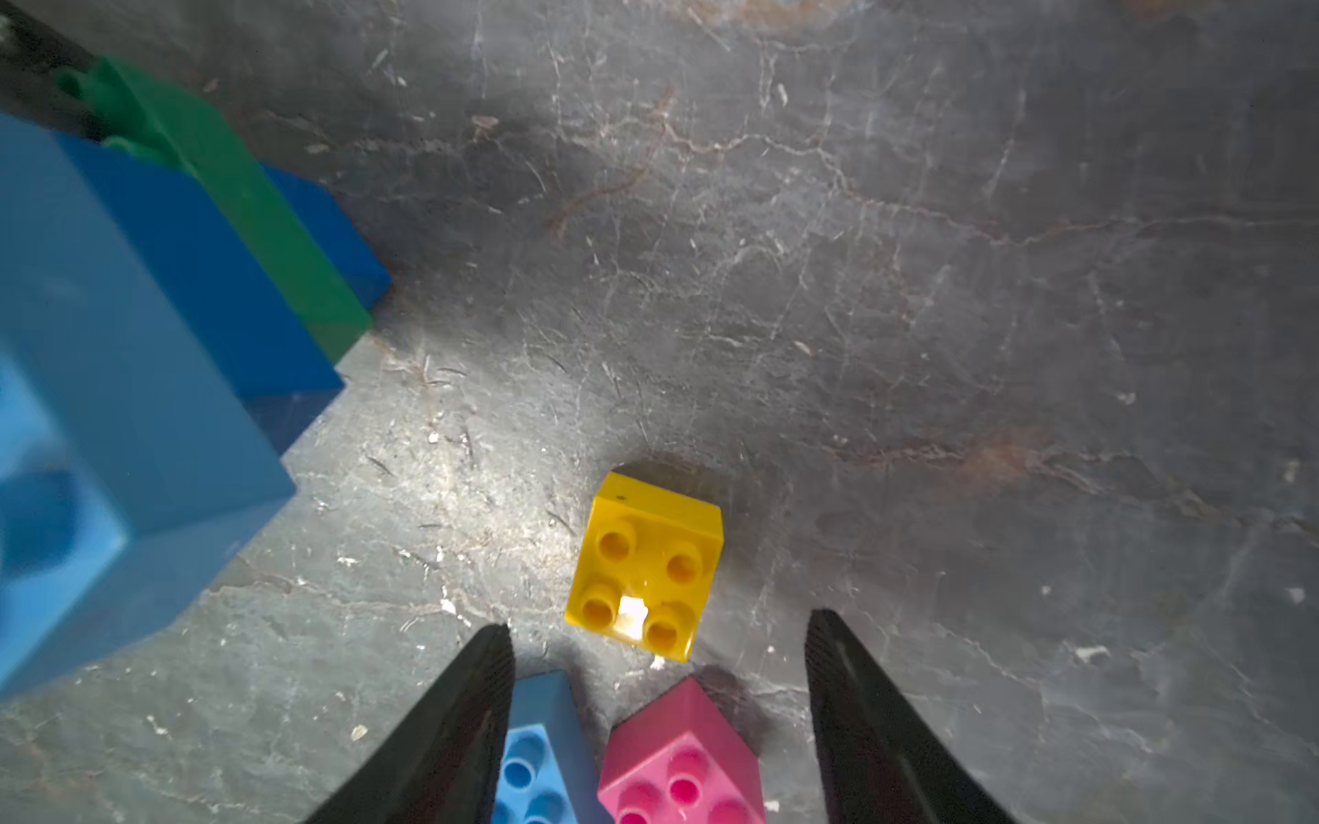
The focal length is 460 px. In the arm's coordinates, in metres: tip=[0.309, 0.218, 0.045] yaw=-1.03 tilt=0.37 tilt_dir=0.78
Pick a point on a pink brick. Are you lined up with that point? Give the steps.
Pink brick: pixel (679, 756)
Going straight down, the gripper lands at: (657, 624)
Error right in the picture ≈ 0.006 m
Error up in the picture ≈ -0.035 m
Picture right, in the arm's axes = (cos(yaw), sin(yaw)) = (cos(-1.03), sin(-1.03)) = (0.515, -0.857)
Picture up, in the arm's axes = (-sin(yaw), cos(yaw)) = (0.857, 0.515)
Move = error right · picture right + error up · picture up = 0.006 · (0.515, -0.857) + (-0.035) · (0.857, 0.515) = (-0.027, -0.023) m
Goal = tip + move = (0.309, 0.218) + (-0.027, -0.023) = (0.282, 0.195) m
Length of the move = √((-0.027)² + (-0.023)²) = 0.035 m
Lined up (within 0.02 m)? 0.035 ≥ 0.02, so no
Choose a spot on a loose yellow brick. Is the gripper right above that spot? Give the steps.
Loose yellow brick: pixel (646, 564)
Going straight down, the gripper lands at: (657, 624)
Error right in the picture ≈ -0.003 m
Error up in the picture ≈ 0.013 m
Picture right, in the arm's axes = (cos(yaw), sin(yaw)) = (cos(-1.03), sin(-1.03)) = (0.515, -0.857)
Picture up, in the arm's axes = (-sin(yaw), cos(yaw)) = (0.857, 0.515)
Move = error right · picture right + error up · picture up = -0.003 · (0.515, -0.857) + 0.013 · (0.857, 0.515) = (0.010, 0.009) m
Goal = tip + move = (0.309, 0.218) + (0.010, 0.009) = (0.319, 0.227) m
Length of the move = √(0.010² + 0.009²) = 0.013 m
Lined up (within 0.02 m)? 0.013 < 0.02, so yes
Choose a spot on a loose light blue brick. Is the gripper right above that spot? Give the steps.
Loose light blue brick: pixel (543, 749)
Going straight down, the gripper lands at: (657, 624)
Error right in the picture ≈ -0.030 m
Error up in the picture ≈ -0.038 m
Picture right, in the arm's axes = (cos(yaw), sin(yaw)) = (cos(-1.03), sin(-1.03)) = (0.515, -0.857)
Picture up, in the arm's axes = (-sin(yaw), cos(yaw)) = (0.857, 0.515)
Move = error right · picture right + error up · picture up = -0.030 · (0.515, -0.857) + (-0.038) · (0.857, 0.515) = (-0.048, 0.006) m
Goal = tip + move = (0.309, 0.218) + (-0.048, 0.006) = (0.261, 0.224) m
Length of the move = √((-0.048)² + 0.006²) = 0.048 m
Lined up (within 0.02 m)? 0.048 ≥ 0.02, so no
